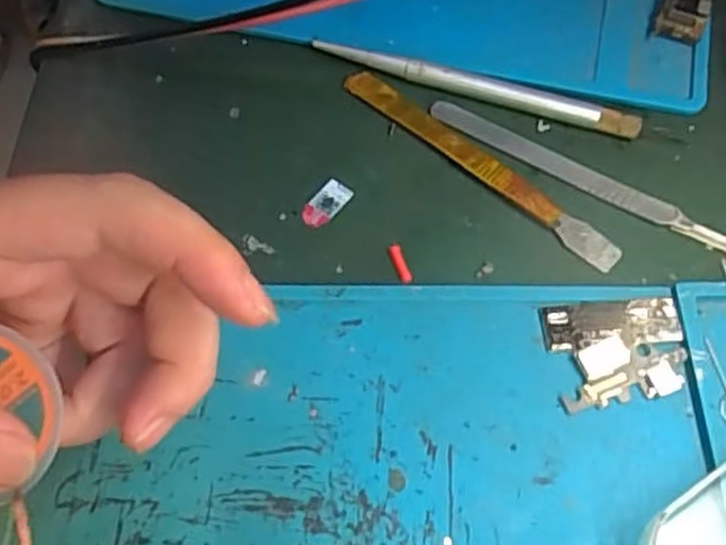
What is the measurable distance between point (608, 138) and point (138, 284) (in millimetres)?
180

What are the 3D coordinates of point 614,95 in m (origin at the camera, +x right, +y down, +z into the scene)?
(0.096, -0.068, 0.283)

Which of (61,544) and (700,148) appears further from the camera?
(700,148)

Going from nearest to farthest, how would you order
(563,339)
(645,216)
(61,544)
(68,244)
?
(68,244), (61,544), (563,339), (645,216)

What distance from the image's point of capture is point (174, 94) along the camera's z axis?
289 mm

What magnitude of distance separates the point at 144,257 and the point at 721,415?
17.5cm

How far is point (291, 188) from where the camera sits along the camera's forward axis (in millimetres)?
268

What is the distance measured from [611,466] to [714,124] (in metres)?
0.143

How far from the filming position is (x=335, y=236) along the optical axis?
261 mm

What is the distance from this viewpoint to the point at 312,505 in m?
0.215

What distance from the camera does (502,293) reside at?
0.245 meters

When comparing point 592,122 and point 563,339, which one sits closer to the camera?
point 563,339

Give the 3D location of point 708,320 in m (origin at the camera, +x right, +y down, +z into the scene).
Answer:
(0.113, 0.016, 0.242)

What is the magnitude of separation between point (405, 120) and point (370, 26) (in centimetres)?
4.7

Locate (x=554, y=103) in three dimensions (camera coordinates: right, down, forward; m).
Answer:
(0.072, -0.063, 0.278)

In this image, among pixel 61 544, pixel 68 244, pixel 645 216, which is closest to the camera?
pixel 68 244

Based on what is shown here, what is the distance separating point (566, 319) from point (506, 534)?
71 mm

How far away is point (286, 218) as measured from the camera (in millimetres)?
262

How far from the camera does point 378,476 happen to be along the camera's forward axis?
21.9 centimetres

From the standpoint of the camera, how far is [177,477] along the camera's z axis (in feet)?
0.717

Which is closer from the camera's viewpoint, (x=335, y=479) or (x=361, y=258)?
(x=335, y=479)

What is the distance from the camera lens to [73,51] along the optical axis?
291mm

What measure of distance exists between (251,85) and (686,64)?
170 millimetres
